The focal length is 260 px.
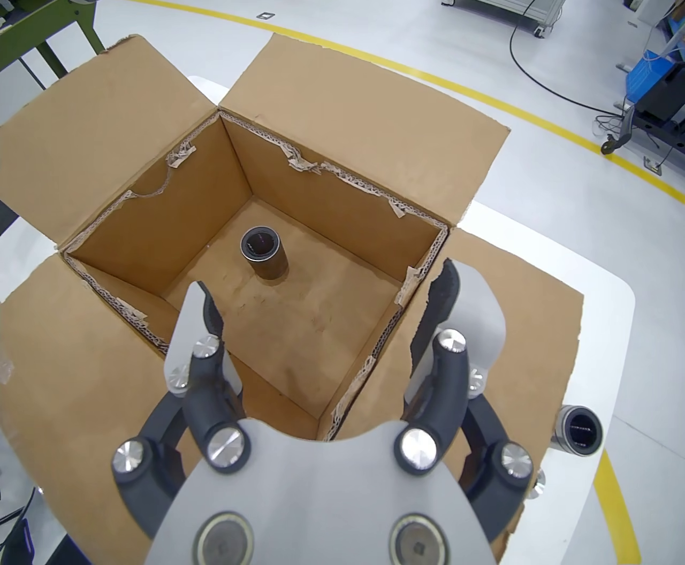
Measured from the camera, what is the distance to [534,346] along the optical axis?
0.182m

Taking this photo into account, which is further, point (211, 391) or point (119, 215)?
point (119, 215)

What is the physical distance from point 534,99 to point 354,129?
2.057 meters

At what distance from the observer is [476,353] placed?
79 mm

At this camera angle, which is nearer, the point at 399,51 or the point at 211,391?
the point at 211,391

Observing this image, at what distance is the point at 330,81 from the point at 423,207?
175mm

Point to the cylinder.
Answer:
(262, 251)

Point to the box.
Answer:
(332, 214)

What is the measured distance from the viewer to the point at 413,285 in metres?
0.220

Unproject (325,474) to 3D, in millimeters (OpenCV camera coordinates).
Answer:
(-1, 43, 53)

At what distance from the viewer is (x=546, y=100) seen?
4.992 feet

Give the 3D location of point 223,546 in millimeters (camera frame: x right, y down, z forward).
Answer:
(-20, 51, 43)

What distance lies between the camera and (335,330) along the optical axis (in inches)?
13.68

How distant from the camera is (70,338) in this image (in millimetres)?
189

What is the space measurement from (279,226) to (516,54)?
99.52 inches

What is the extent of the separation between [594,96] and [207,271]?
2644 mm

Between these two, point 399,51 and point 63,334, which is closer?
point 63,334

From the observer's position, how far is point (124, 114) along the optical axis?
249 mm

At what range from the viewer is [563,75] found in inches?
64.60
